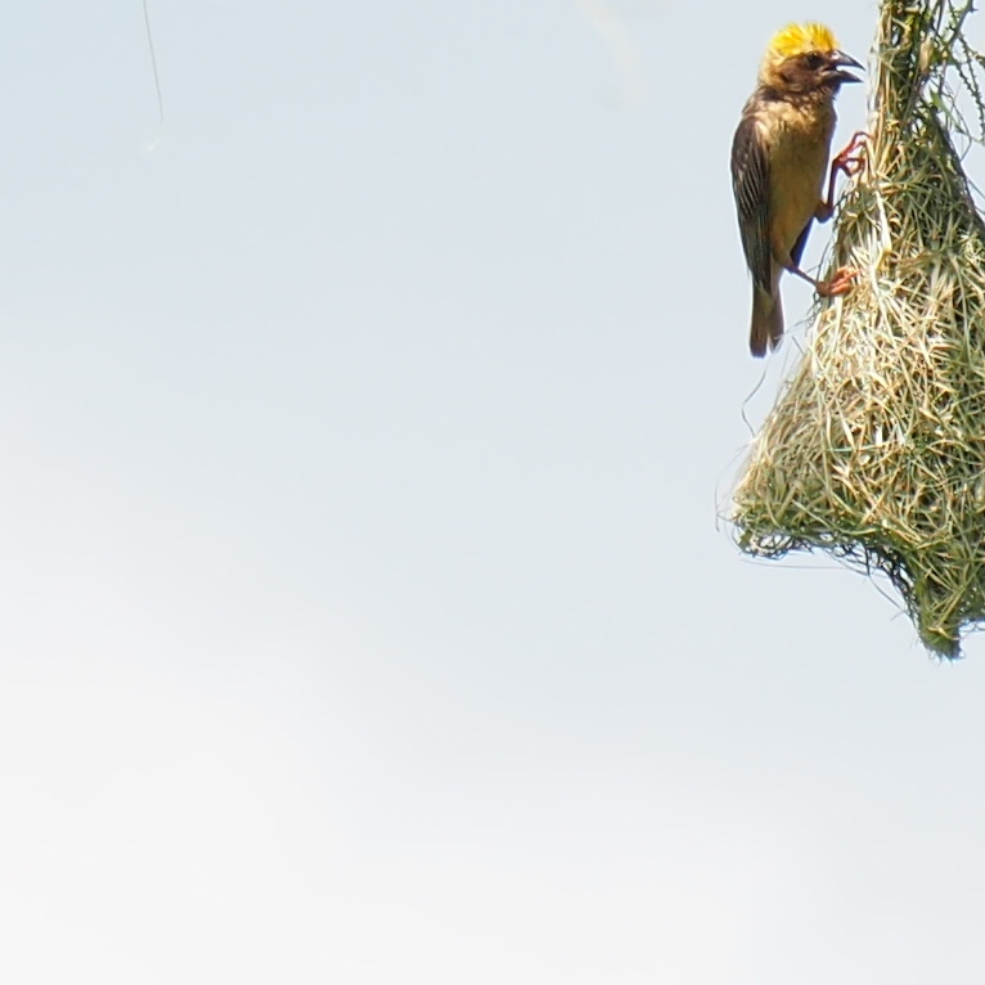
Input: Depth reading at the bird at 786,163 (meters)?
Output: about 1.7 m
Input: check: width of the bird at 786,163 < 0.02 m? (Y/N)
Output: N
